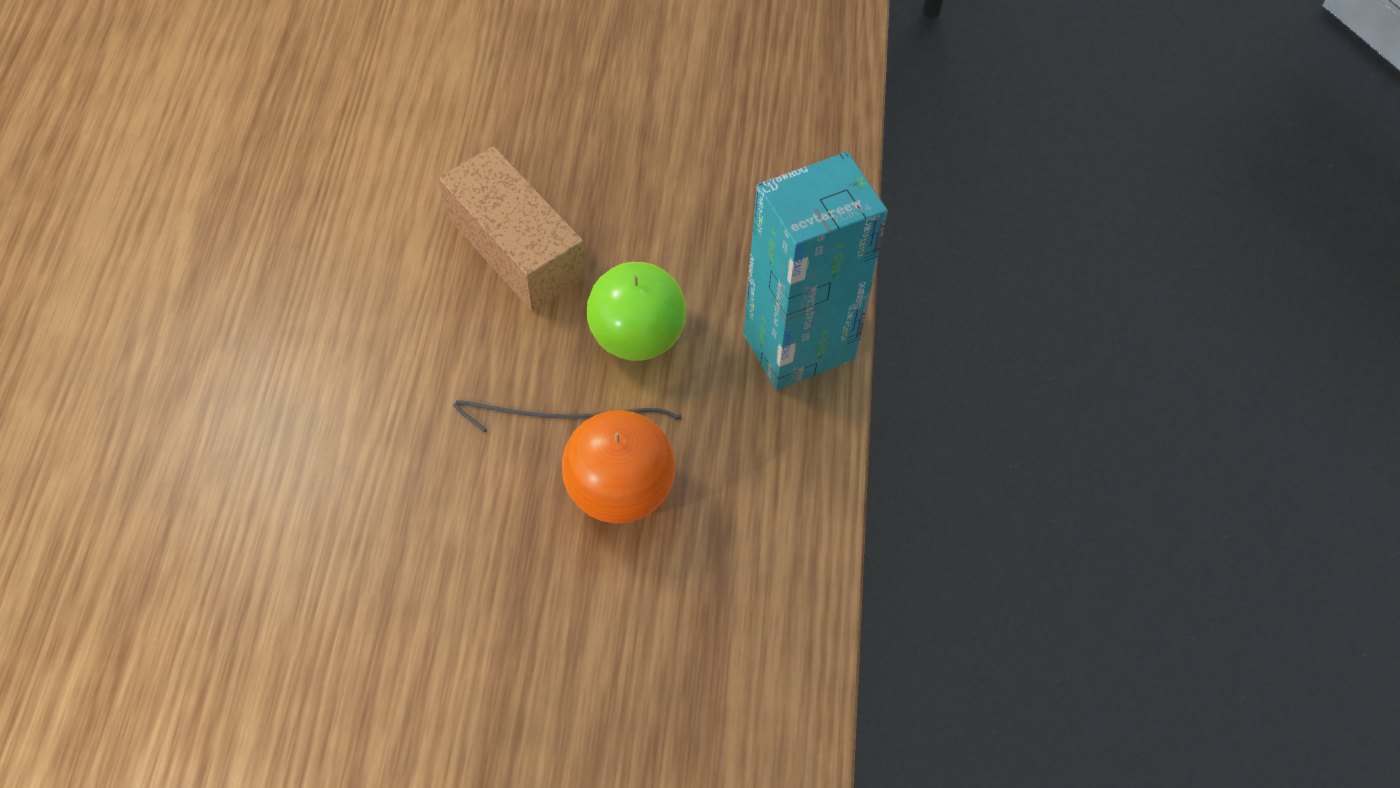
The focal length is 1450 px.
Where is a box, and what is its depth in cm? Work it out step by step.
Location: (812, 268)
Edges: (750, 265), (873, 276)
Span in pixels = sqrt((873 - 750)^2 + (276 - 265)^2) = 123 px
Real span ≈ 9.1 cm
Distance from the camera = focal length * real span / span in pixels = 1450 * 9.1 / 123 = 107.3 cm
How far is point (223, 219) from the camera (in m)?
1.24
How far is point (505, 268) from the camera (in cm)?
119.1
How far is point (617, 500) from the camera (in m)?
1.05
